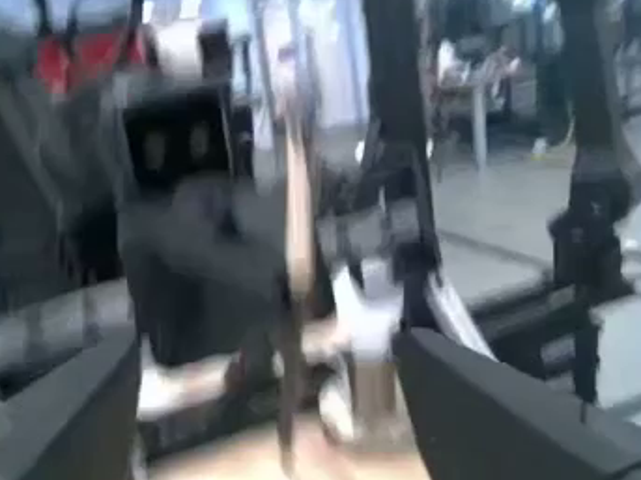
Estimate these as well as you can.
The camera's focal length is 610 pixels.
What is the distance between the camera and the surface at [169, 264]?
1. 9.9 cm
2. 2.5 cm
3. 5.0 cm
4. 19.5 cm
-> 4. 19.5 cm
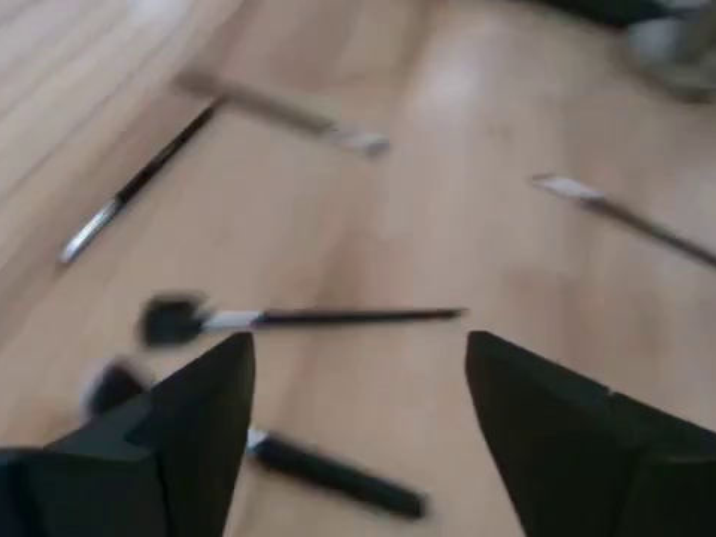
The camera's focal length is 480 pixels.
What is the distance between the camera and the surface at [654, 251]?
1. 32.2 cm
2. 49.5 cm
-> 1. 32.2 cm
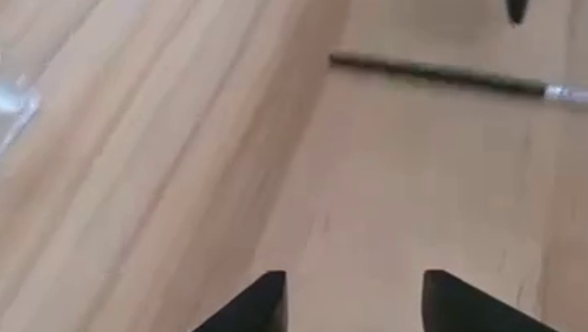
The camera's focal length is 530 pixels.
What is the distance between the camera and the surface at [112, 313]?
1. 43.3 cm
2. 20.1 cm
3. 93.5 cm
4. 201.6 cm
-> 2. 20.1 cm
